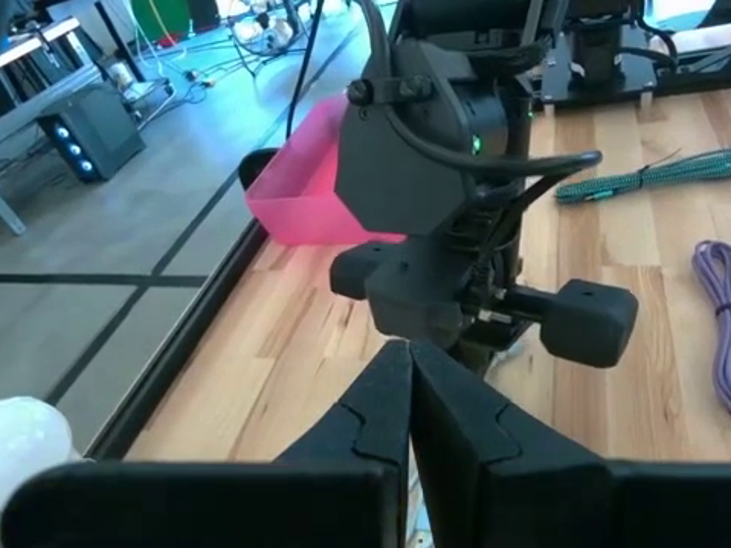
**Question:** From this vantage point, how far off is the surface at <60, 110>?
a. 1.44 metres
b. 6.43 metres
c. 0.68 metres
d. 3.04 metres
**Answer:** d

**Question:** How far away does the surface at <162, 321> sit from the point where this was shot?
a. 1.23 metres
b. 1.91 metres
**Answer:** b

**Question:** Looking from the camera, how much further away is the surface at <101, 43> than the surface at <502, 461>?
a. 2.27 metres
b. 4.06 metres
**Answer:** b

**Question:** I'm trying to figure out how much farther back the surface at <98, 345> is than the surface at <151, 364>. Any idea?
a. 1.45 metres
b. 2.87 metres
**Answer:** a

